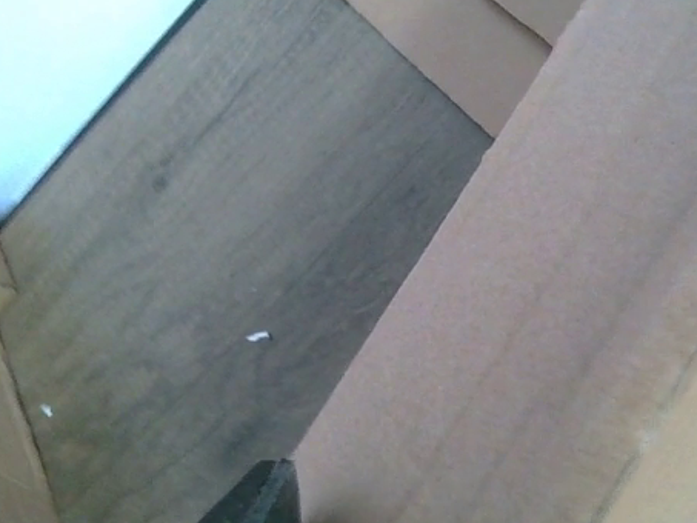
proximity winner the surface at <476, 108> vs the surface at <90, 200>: the surface at <476, 108>
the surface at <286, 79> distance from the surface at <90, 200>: 18.2 cm
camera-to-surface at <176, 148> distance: 43.1 cm
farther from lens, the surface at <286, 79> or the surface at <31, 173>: the surface at <31, 173>
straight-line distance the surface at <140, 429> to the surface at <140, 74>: 26.9 cm
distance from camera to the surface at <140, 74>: 47.9 cm
